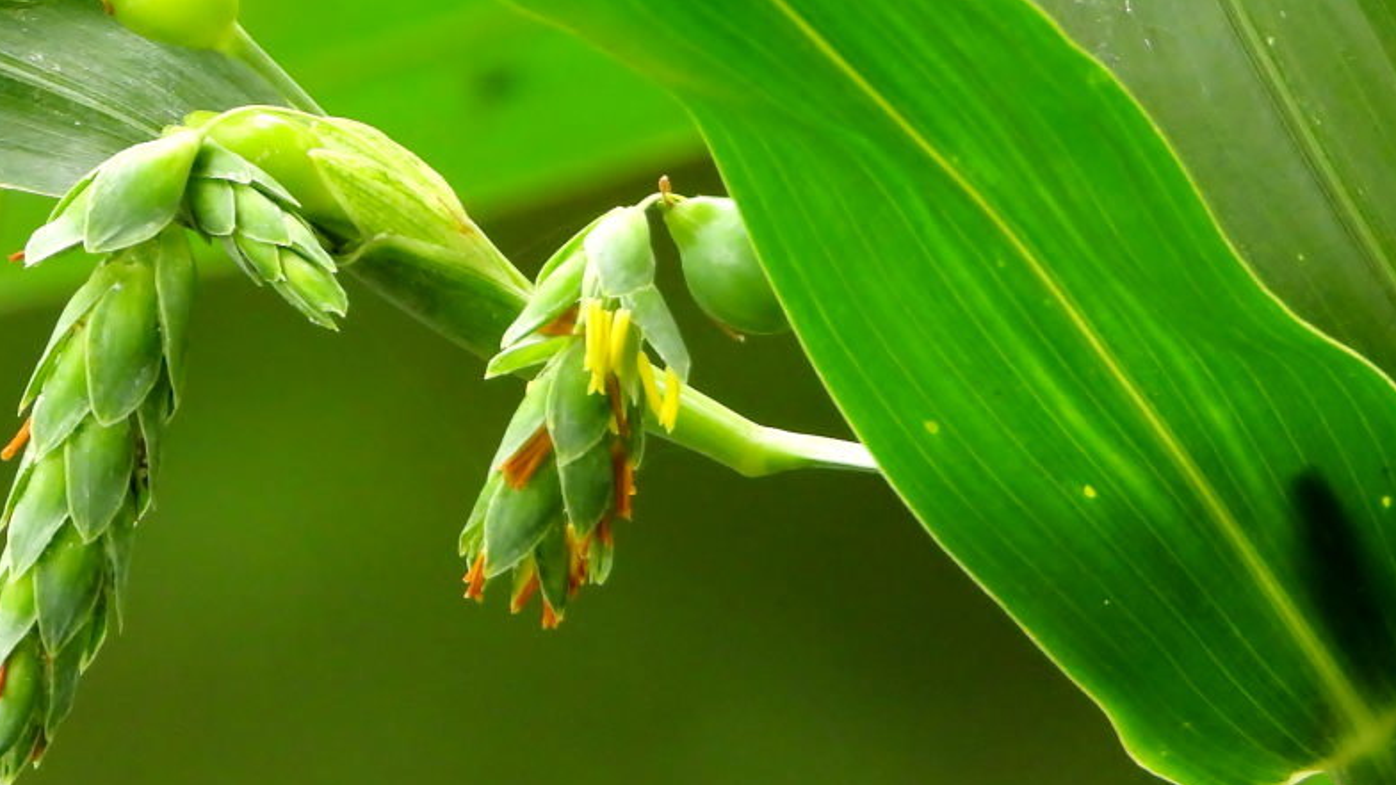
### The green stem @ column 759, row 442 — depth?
Roughly 18.6 centimeters.

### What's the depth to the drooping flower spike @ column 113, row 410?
Roughly 17.2 centimeters.

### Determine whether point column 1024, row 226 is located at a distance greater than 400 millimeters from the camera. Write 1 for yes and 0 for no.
0

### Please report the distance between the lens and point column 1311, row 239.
Roughly 18.0 centimeters.

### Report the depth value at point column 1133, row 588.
Roughly 18.2 centimeters.

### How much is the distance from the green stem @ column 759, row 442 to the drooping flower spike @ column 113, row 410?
Roughly 4.2 centimeters.

